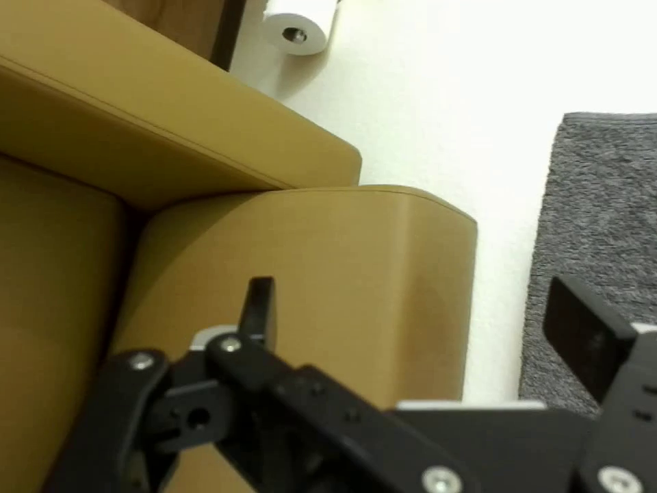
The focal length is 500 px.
I'd like the distance from the camera to the point at column 6, row 83. 415 mm
Now determine: the point at column 330, row 191 or the point at column 170, row 397, which is farther from the camera? the point at column 330, row 191
How much farther off is the point at column 367, row 27 than the point at column 621, row 174? 485 mm
